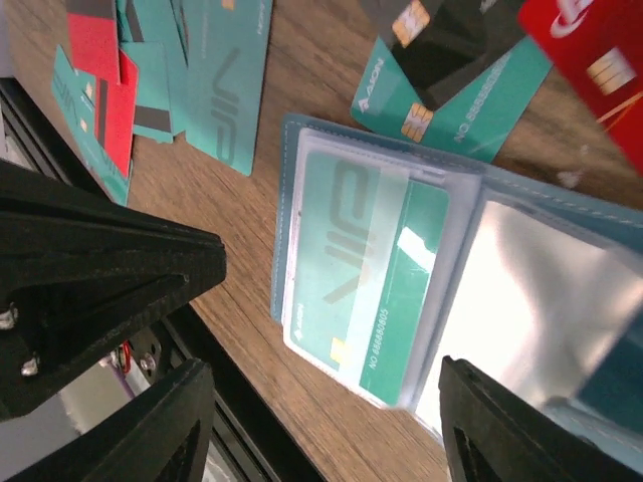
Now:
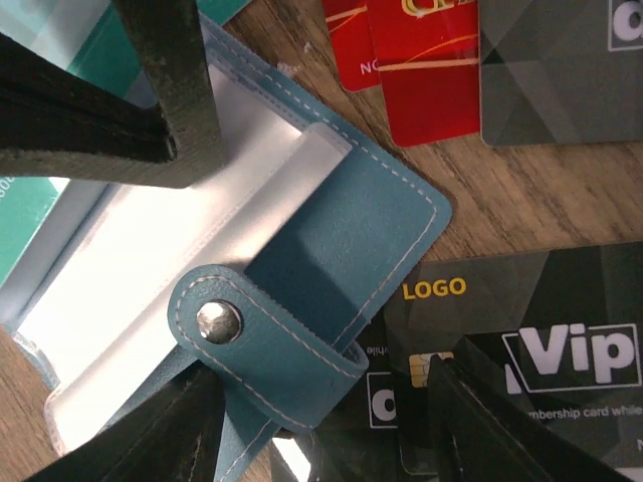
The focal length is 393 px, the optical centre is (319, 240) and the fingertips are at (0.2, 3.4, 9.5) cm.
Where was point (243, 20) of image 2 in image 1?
[509, 147]
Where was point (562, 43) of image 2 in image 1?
out of view
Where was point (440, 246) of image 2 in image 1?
out of view
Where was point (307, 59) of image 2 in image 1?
[590, 160]
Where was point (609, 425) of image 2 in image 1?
out of view
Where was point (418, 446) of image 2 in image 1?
out of view
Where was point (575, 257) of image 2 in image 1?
out of view
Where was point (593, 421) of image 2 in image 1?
out of view
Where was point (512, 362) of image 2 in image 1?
out of view
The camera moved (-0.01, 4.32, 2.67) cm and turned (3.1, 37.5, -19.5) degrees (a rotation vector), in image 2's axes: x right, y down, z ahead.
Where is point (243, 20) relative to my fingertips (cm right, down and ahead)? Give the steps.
Same point in image 1: (509, 147)
Lens distortion: small
With the camera's turn undone = (509, 147) rotated by (-3.1, -37.5, 19.5) degrees = (256, 197)
Disparity in y = 197 - 20 = 177 px
Pixels from centre = 197 - 240 = -43 px
Depth = (focal length · move down - pixels from centre · move ahead) / disparity = (393 · 4.32 - (-43) · 2.67) / 177 = (1697.76 - (-114.81)) / 177 = 1812.57 / 177 = 10.2 cm
Right of the camera = (x - centre x) · depth / focal length = (243 - 319) · 10.2 / 393 = -2.0 cm
Down from the camera = (y - centre y) · depth / focal length = (20 - 240) · 10.2 / 393 = -5.7 cm
Offset = (right, down, depth) - fingertips = (-2.0, -5.7, 10.2) - (0.2, 3.4, 9.5) = (-2.2, -9.1, 0.7) cm
Between the fingers? no
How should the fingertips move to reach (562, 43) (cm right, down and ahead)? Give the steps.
Same point in image 1: out of view, so can't triangulate
Depth ≈ 8.8 cm
Right of the camera = (x - centre x) · depth / focal length = (562 - 319) · 8.8 / 393 = 5.4 cm
Down from the camera = (y - centre y) · depth / focal length = (43 - 240) · 8.8 / 393 = -4.4 cm
Offset = (right, down, depth) - fingertips = (5.4, -4.4, 8.8) - (0.2, 3.4, 9.5) = (5.2, -7.8, -0.7) cm
Between the fingers? no
